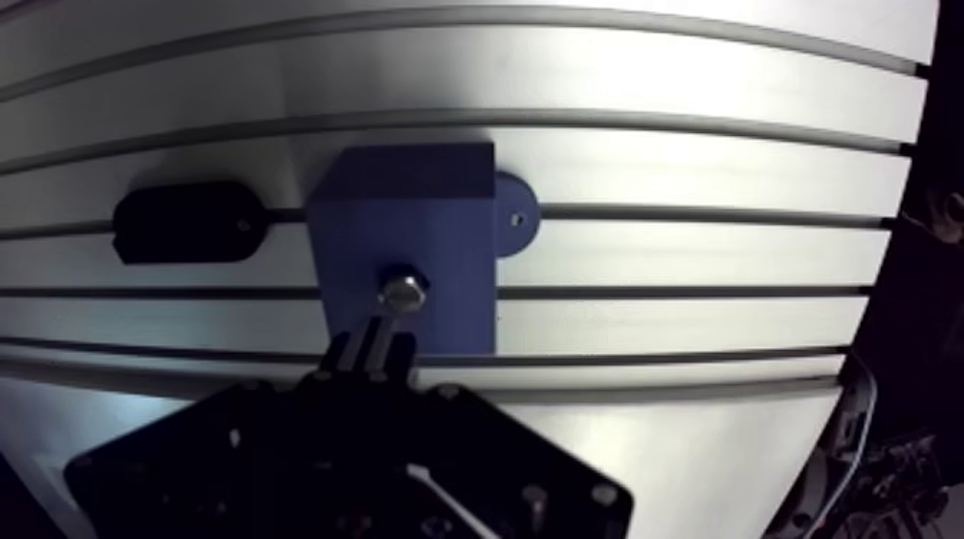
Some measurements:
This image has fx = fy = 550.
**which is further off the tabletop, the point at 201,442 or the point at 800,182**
The point at 201,442.

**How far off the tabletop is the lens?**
25.8cm.

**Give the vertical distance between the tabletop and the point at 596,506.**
20.0cm.

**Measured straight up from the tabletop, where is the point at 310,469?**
19.4cm.

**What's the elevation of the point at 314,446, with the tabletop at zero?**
18.7cm.

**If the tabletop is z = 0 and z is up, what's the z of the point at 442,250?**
7.0cm.

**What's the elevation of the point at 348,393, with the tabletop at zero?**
16.6cm.

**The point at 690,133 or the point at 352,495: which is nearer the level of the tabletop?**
The point at 690,133.

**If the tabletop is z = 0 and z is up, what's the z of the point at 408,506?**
20.2cm.

